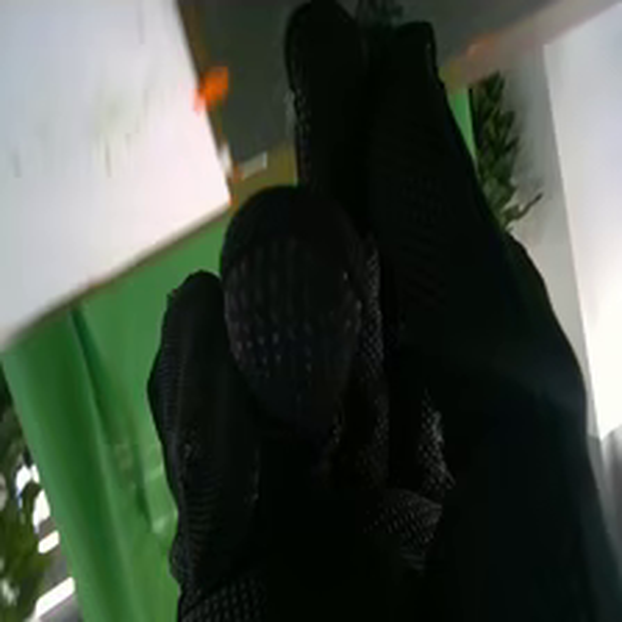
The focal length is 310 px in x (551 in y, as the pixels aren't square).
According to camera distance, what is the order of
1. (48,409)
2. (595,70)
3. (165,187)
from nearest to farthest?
(165,187)
(48,409)
(595,70)

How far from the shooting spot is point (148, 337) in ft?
3.793

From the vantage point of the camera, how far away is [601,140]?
2247mm

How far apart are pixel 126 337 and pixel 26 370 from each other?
0.342 m

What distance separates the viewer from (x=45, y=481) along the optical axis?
1.119m

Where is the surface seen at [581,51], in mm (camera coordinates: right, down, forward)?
(1913, -1035, 2223)

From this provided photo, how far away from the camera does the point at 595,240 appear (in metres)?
2.315

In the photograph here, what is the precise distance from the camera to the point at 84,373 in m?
1.154

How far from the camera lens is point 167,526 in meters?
1.204

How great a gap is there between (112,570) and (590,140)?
3.221 meters

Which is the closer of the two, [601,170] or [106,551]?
[106,551]

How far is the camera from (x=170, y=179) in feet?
0.808

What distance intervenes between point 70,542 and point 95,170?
1301mm

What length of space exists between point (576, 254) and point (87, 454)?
311.9 cm

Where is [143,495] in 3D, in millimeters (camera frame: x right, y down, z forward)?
(-648, 399, 1181)

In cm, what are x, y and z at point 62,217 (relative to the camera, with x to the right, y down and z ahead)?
(-17.9, -3.6, 22.1)

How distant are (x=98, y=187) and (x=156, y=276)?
40.55 inches

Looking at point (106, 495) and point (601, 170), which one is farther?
point (601, 170)

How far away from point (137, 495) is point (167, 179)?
117.6cm

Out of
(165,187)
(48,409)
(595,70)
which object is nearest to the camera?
(165,187)

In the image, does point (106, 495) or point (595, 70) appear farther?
point (595, 70)

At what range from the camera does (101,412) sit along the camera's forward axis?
3.758 ft

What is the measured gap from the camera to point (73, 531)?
1127 millimetres
